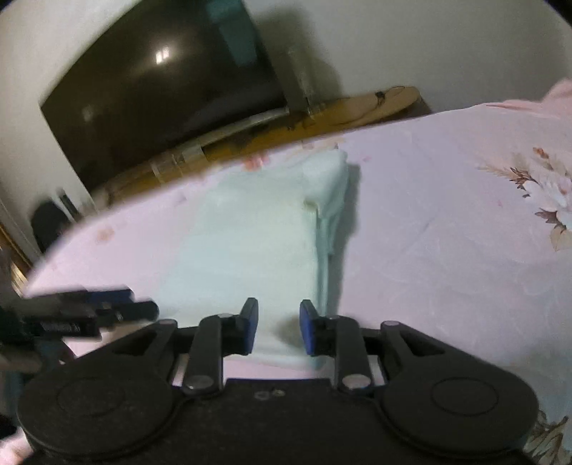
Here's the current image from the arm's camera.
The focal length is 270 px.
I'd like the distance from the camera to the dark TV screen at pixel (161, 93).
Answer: About 82.7 cm.
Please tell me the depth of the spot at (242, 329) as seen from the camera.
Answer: About 9.9 cm.
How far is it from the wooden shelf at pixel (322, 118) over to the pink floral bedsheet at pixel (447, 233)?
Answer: About 78.6 cm.
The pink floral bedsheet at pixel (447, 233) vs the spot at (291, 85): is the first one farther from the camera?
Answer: No.
